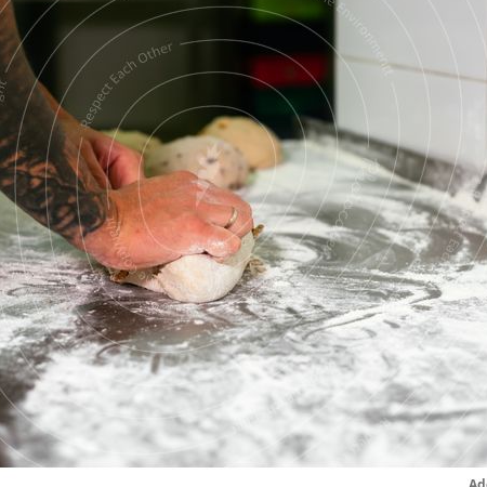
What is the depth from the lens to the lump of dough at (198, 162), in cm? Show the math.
Edges: (149, 153), (250, 172)
Physical span across the line of sight ≈ 15.2 cm
Span in pixels = √((250 - 149)² + (172 - 153)²) = 103 px
Focal length ≈ 880 px
Depth = focal length · physical span / span in pixels = 880 · 15.2 / 103 = 129.9 cm
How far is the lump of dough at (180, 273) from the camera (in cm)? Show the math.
Edges: (113, 280), (255, 237)
Physical span across the line of sight ≈ 14.3 cm
Span in pixels = √((255 - 113)² + (280 - 237)²) = 148 px
Depth = focal length · physical span / span in pixels = 880 · 14.3 / 148 = 85.0 cm
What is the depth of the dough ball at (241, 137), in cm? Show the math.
Edges: (215, 118), (280, 163)
Physical span across the line of sight ≈ 13.1 cm
Span in pixels = √((280 - 215)² + (163 - 118)²) = 79 px
Depth = focal length · physical span / span in pixels = 880 · 13.1 / 79 = 145.9 cm
